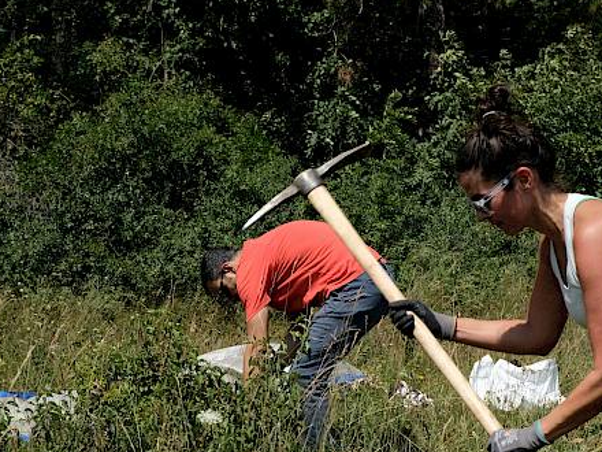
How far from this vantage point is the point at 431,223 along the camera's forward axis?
1959 cm

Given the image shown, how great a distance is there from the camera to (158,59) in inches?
1002

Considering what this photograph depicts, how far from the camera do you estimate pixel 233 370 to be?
10892 millimetres

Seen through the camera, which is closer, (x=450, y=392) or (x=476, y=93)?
(x=450, y=392)

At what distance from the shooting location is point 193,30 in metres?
26.4

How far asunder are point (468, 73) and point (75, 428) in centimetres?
1682

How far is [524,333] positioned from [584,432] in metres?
3.25

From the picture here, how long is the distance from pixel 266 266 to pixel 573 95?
38.4 feet

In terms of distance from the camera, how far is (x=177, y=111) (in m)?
20.9

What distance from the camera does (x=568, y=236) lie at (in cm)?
530

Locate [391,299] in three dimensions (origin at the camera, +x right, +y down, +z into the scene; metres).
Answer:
(0.28, 0.22, 6.81)

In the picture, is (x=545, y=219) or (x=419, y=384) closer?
(x=545, y=219)

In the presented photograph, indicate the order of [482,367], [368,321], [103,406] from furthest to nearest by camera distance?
[482,367]
[368,321]
[103,406]

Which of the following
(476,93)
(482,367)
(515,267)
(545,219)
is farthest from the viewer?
(476,93)

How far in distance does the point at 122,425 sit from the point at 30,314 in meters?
7.14

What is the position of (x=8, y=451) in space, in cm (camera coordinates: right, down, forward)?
(-101, 78, 772)

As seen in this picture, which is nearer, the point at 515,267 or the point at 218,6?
the point at 515,267

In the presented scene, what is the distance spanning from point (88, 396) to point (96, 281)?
32.4 feet

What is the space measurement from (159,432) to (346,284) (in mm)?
1990

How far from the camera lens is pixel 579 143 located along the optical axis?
67.1 ft

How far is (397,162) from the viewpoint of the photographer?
22.3 m

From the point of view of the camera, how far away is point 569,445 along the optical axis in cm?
876

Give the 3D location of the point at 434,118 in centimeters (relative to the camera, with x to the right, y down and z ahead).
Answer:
(165, -133, 2772)
